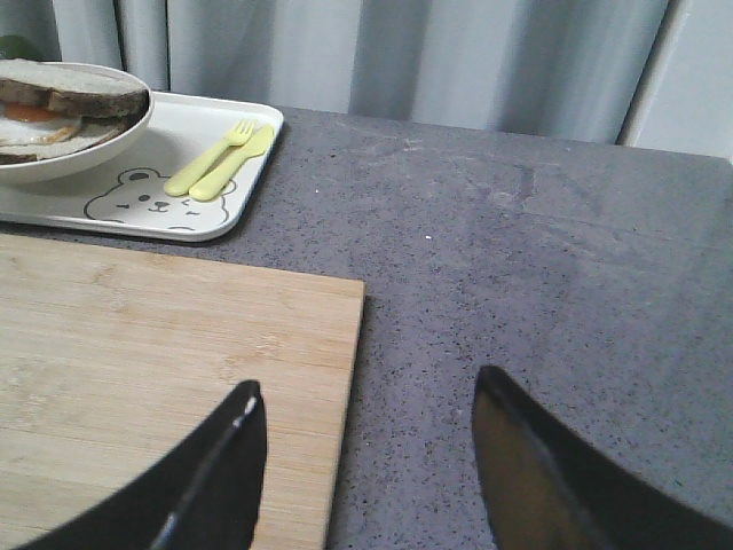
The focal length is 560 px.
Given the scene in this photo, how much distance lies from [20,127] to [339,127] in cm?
31.6

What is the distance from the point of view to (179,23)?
65.4 centimetres

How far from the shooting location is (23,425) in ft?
0.931

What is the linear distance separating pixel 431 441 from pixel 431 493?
0.100 ft

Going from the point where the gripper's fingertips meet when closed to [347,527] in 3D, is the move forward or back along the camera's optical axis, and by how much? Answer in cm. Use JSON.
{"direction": "forward", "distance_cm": 15.5}

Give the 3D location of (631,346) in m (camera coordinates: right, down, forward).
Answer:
(0.185, 0.058, 0.392)

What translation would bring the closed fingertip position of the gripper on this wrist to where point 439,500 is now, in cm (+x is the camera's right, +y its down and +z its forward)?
(3.6, 8.9, 17.1)

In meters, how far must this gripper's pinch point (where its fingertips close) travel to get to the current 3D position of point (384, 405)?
0.221

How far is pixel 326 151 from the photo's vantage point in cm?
59.7

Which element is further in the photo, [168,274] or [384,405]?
[168,274]

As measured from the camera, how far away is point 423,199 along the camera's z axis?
0.532 meters

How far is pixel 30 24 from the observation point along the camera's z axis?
27.11 inches

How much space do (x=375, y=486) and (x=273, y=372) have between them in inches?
3.32

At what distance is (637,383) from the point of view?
36.4cm

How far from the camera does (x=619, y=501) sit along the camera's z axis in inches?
2.67

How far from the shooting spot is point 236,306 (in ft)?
1.196

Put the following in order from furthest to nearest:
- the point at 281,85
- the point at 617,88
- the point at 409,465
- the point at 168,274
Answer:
1. the point at 281,85
2. the point at 617,88
3. the point at 168,274
4. the point at 409,465

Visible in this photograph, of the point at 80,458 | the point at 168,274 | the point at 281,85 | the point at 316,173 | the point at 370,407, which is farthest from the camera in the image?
the point at 281,85

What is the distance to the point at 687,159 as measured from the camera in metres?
0.652

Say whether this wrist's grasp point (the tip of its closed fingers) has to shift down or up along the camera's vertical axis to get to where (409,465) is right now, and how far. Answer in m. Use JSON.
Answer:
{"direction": "down", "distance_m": 0.076}

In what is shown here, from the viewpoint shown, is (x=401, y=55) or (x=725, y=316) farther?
(x=401, y=55)

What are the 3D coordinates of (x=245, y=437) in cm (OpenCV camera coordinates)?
(-1.9, 2.9, 9.2)

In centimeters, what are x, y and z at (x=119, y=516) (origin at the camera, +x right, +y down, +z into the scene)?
(-2.9, 3.1, 6.9)

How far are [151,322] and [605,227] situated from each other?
397mm

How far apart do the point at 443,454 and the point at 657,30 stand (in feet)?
1.776

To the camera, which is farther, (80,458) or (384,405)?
(384,405)

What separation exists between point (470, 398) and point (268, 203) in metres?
0.256
